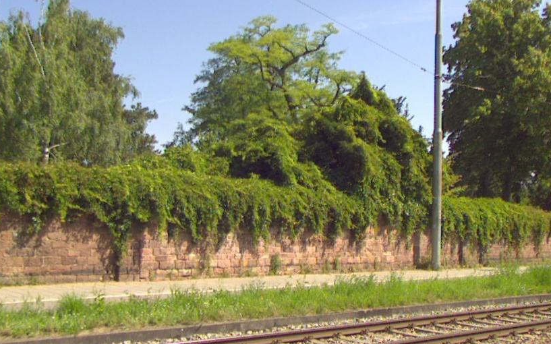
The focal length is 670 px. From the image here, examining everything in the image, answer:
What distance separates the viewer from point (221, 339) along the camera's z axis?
28.7 ft

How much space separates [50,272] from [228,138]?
7.17m

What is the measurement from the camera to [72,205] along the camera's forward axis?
14305 millimetres

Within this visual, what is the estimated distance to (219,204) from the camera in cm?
1721

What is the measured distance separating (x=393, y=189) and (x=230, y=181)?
23.7 feet

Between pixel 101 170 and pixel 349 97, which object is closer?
pixel 101 170

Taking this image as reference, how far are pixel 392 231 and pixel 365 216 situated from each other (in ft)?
5.77

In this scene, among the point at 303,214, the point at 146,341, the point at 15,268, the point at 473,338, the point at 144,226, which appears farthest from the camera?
the point at 303,214

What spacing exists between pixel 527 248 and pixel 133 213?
21.3 m

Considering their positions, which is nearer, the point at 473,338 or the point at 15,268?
the point at 473,338

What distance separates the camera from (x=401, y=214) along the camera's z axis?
75.4ft

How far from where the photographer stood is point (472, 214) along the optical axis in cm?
2642

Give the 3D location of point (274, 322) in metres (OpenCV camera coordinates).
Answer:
(-0.02, 2.29, 10.49)

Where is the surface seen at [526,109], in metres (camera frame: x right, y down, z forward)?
(13.49, -3.16, 37.29)

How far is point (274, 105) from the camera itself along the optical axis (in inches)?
1547

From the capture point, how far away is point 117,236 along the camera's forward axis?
49.7 feet

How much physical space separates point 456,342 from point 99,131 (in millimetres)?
27107

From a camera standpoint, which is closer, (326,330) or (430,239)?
(326,330)

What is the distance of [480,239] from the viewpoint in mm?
27197

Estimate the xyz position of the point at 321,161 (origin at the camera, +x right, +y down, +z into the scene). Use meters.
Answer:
(1.49, -0.31, 22.47)

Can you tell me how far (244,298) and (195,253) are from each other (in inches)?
239

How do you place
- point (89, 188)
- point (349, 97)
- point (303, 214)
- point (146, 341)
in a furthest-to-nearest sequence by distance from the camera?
point (349, 97) > point (303, 214) > point (89, 188) > point (146, 341)

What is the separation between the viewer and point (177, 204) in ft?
53.1
